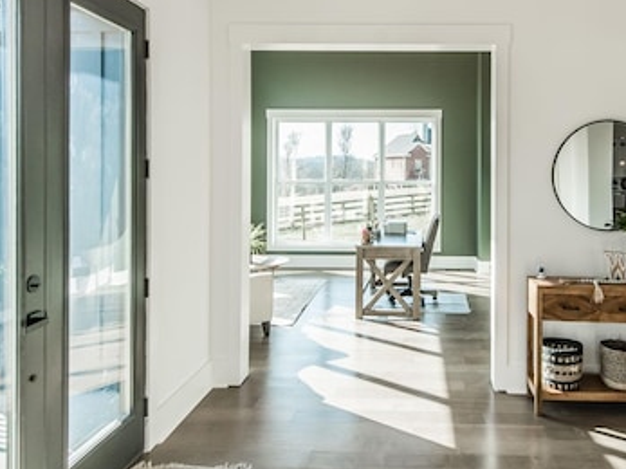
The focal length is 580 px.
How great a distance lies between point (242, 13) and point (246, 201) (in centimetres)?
129

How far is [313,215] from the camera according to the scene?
9248 millimetres

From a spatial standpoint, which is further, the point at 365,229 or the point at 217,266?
the point at 365,229

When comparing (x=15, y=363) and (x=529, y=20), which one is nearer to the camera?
(x=15, y=363)

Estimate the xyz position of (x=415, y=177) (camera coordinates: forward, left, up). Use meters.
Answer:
(8.91, -1.63, 0.90)

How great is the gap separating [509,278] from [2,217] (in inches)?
112

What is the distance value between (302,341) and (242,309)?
111cm

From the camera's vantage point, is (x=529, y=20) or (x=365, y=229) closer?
(x=529, y=20)

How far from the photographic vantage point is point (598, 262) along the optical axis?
363 cm

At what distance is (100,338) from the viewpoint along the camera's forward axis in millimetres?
2884

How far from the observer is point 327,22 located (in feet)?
12.5

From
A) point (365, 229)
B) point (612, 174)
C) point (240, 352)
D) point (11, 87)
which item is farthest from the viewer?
point (365, 229)

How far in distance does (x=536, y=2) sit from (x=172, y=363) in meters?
3.19

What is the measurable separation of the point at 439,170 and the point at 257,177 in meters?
2.82

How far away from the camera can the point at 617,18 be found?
344 cm

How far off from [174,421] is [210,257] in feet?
3.45

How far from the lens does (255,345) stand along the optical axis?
5122 millimetres

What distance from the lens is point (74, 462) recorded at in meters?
2.67

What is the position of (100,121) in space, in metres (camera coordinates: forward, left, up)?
(2.77, 0.95, 0.52)

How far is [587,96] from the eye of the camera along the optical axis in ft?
11.6

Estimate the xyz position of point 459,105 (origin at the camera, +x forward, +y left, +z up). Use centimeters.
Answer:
(850, -224, 198)

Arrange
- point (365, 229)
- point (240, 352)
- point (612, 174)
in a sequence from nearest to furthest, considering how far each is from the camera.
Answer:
point (612, 174) < point (240, 352) < point (365, 229)

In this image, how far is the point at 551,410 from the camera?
11.6 feet
